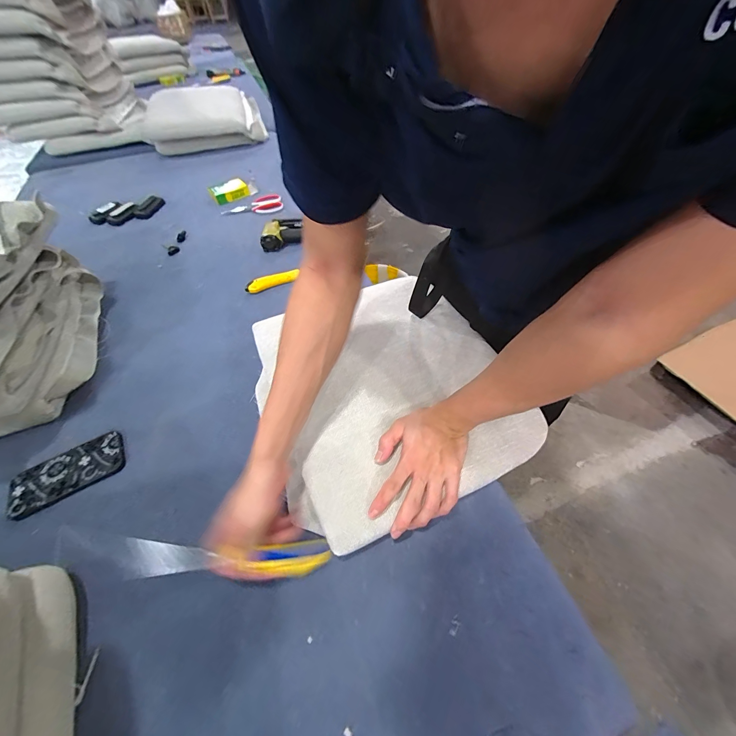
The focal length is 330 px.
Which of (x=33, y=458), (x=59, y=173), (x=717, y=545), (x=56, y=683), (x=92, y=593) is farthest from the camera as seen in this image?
(x=59, y=173)

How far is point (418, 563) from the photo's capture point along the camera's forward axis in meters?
0.434

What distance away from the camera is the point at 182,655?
0.387 metres

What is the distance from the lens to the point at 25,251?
582 mm

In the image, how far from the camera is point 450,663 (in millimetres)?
370

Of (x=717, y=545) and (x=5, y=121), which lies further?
(x=5, y=121)

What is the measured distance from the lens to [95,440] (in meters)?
0.558

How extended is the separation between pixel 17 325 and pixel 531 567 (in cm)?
89.5

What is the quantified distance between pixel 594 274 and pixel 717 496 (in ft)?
5.055

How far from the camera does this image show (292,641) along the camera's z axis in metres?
0.391

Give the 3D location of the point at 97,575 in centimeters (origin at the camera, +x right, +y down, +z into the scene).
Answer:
(-35.4, 27.2, 42.6)

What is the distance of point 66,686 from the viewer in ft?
1.192

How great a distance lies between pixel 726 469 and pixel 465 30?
5.769 feet

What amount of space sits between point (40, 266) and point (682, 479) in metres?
2.001

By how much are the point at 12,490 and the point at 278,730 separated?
535 millimetres

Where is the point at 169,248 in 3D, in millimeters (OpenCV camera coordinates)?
(-558, -337, 917)

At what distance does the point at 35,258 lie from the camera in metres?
0.613

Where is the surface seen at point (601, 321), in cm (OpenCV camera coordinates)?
(17.4, -3.5, 24.2)

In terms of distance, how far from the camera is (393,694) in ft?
1.175

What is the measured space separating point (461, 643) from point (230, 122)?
201.2cm

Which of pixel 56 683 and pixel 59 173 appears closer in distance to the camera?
pixel 56 683

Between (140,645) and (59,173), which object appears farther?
(59,173)

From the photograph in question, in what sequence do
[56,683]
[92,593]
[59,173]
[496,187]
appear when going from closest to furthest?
[496,187] → [56,683] → [92,593] → [59,173]
